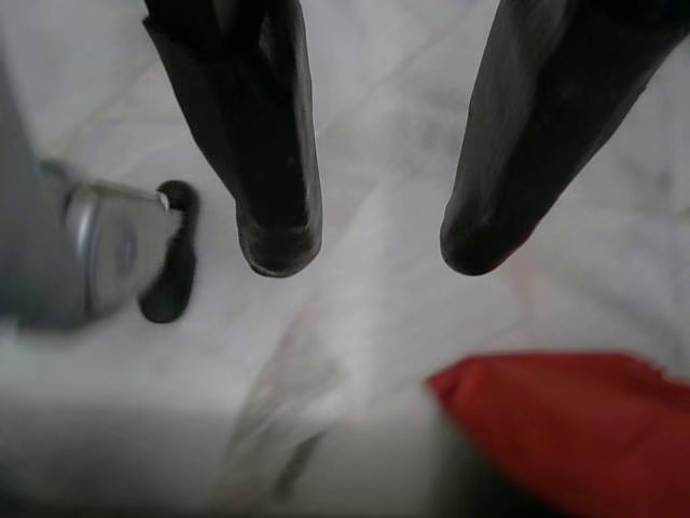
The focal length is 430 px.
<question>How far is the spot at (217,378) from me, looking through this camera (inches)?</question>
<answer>23.4in</answer>
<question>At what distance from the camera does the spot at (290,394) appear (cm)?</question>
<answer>60.6cm</answer>
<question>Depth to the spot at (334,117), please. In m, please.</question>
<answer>0.666m</answer>
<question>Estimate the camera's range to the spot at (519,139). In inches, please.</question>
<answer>2.4in</answer>
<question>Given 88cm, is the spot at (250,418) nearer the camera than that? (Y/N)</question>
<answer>Y</answer>
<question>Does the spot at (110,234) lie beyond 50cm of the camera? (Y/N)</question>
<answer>N</answer>
